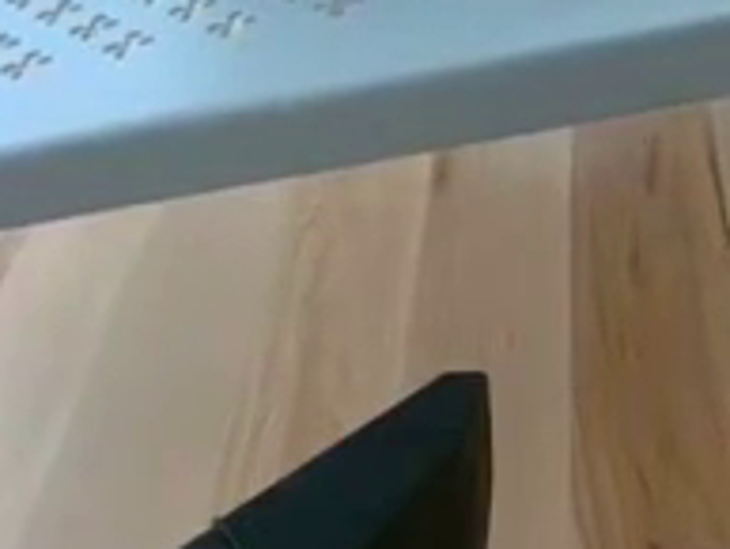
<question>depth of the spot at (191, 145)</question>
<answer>6.7 in.</answer>
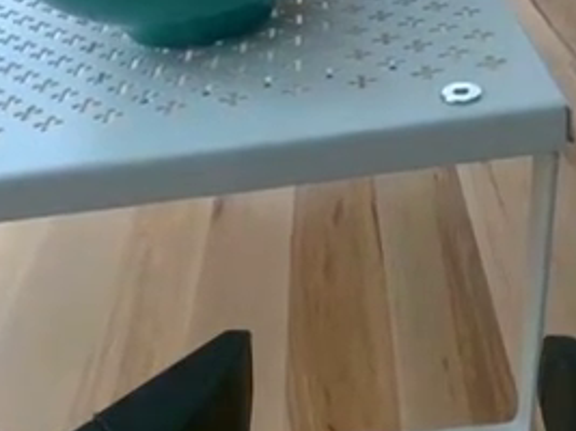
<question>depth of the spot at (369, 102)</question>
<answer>6.4 in.</answer>
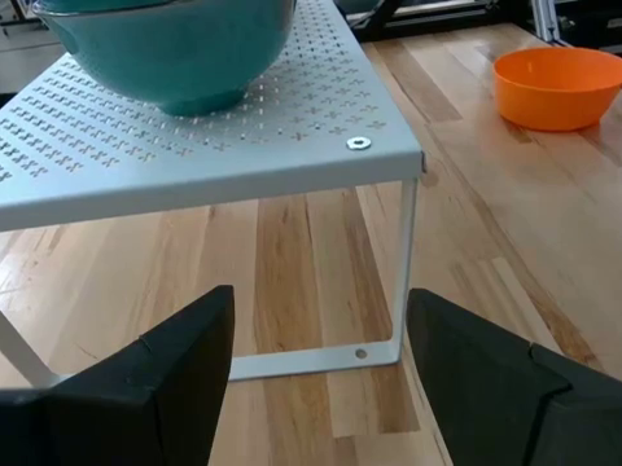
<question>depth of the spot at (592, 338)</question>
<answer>9.6 in.</answer>
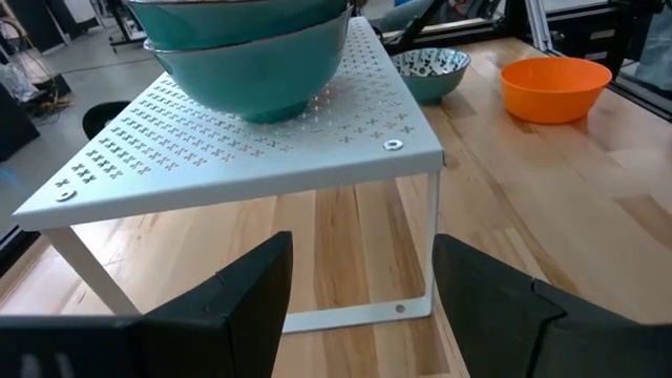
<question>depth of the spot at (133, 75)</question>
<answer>152.3 in.</answer>
